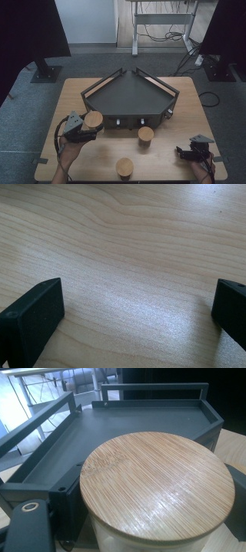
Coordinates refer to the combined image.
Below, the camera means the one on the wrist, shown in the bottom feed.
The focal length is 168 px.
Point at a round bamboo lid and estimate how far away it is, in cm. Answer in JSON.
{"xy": [157, 483], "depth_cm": 6.8}
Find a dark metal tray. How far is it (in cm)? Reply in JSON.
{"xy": [127, 422], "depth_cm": 31.4}
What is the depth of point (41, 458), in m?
0.220
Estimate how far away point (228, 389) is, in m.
0.816
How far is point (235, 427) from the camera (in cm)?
80.8
